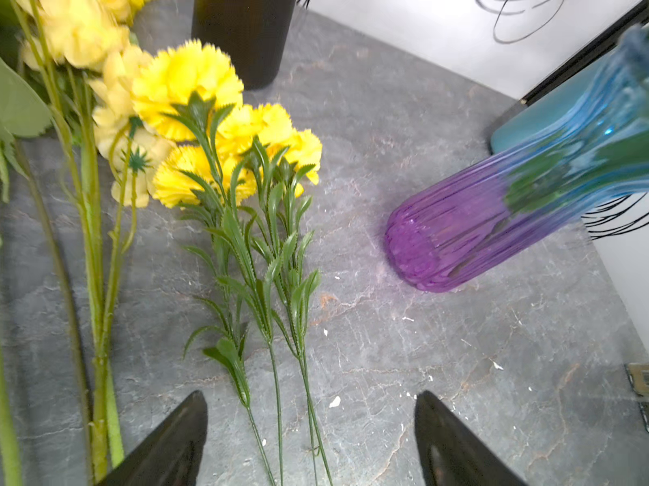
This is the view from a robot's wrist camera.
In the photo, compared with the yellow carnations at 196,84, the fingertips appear lower.
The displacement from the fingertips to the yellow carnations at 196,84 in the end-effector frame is 71 millimeters left, 96 millimeters up and 129 millimeters forward.
